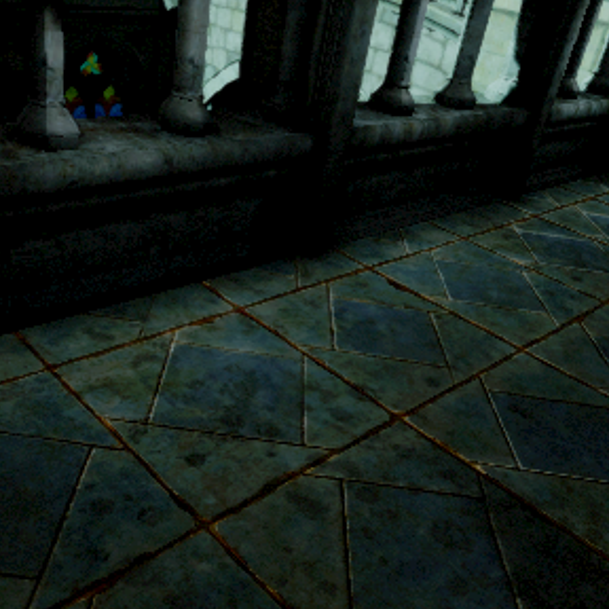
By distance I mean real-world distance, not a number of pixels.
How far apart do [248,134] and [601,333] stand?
2.94 meters

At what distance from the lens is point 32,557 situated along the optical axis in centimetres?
252

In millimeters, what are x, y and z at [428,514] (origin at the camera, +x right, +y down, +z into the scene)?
(565, 980, 3120)

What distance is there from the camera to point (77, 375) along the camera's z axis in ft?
11.7

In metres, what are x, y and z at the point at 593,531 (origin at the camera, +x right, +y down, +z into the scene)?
(1.35, 1.08, 3.22)

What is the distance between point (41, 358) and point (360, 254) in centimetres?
286

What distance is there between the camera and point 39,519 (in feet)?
8.80

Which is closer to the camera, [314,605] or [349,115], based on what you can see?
[314,605]

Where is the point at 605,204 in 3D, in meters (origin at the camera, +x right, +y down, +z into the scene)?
(3.45, -1.13, 8.14)

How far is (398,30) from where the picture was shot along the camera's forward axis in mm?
5755

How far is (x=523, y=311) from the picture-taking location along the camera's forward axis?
5.22 metres

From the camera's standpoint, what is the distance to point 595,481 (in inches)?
140

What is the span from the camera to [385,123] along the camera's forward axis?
5.61 m

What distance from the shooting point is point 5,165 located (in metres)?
3.43

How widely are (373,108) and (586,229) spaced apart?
2.75 metres

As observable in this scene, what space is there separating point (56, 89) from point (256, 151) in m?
1.39

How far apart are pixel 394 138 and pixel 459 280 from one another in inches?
50.2

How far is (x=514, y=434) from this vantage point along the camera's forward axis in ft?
12.5

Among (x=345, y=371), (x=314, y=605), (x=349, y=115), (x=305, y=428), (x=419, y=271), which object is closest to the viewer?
(x=314, y=605)

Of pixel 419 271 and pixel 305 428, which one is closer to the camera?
pixel 305 428

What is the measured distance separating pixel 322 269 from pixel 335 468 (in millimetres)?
2260

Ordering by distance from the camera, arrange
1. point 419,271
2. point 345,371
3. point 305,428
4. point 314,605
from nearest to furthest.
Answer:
point 314,605, point 305,428, point 345,371, point 419,271

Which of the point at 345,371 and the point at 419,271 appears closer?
the point at 345,371
